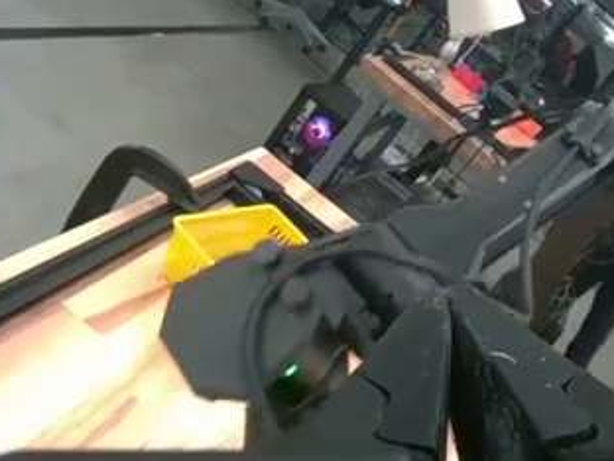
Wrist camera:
Pixel (x=164, y=365) — depth, in centimetres? Answer in a sentence. The estimated depth of pixel (x=164, y=365) from the camera is 52.2 centimetres.
How far does the camera sit from pixel (x=290, y=123), in centimetres? Answer in a sentence. The estimated depth of pixel (x=290, y=123) from the camera is 276.0 centimetres.
I'm trying to tell which is farther from the camera, pixel (x=203, y=249) or pixel (x=93, y=107). Answer in a sentence. Seen from the camera, of pixel (x=203, y=249) and pixel (x=93, y=107) the further one is pixel (x=93, y=107).
Distance from pixel (x=185, y=329) to pixel (x=93, y=107), in centimetres? Answer in a sentence. Measured in 3D, the distance from pixel (x=93, y=107) to pixel (x=185, y=329) is 267.3 centimetres.
Pixel (x=223, y=446) — depth, in centimetres? Answer in a sentence. From the viewpoint of this photo, pixel (x=223, y=446) is 49.1 centimetres away.
What's the distance to pixel (x=185, y=329) from the camera position, in centimetres? Answer in a sentence. The depth of pixel (x=185, y=329) is 29.1 centimetres.
